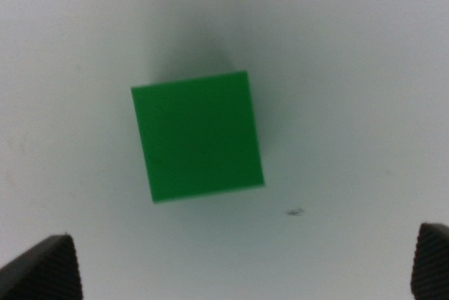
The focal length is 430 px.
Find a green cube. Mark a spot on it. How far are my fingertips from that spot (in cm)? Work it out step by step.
Where the fingertips would meet: pixel (251, 279), depth ≈ 11.9 cm
Green cube: pixel (195, 113), depth ≈ 17.5 cm
Ahead = object depth - fingertip depth = 17.5 - 11.9 = 5.6 cm
Right of the fingertips ≈ -2.0 cm
Down from the fingertips ≈ -5.3 cm
Total distance = sqrt(ahead^2 + right^2 + down^2) = sqrt(5.6^2 + (-2.0)^2 + (-5.3)^2) = 8.0 cm
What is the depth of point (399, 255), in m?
0.236
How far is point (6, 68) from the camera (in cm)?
21.9
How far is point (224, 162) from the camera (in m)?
0.178
